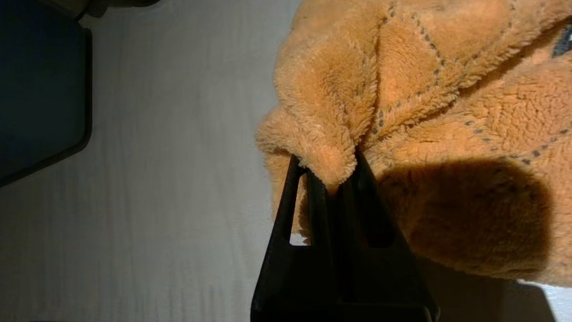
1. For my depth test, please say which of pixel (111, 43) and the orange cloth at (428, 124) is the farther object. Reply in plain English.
Of pixel (111, 43) and the orange cloth at (428, 124), the more distant from the viewpoint is pixel (111, 43).
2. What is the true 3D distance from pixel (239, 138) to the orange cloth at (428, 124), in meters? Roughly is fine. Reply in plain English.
Between pixel (239, 138) and the orange cloth at (428, 124), the distance is 0.11 m.
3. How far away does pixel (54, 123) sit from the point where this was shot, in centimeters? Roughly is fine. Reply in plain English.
Pixel (54, 123) lies at roughly 24 cm from the camera.
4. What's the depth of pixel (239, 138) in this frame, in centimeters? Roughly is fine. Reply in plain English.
The distance between the lens and pixel (239, 138) is 20 cm.
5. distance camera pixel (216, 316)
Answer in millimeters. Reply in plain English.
Pixel (216, 316) is at a depth of 189 mm.
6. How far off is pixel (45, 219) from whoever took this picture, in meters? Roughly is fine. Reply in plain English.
The range from the camera to pixel (45, 219) is 0.28 m.
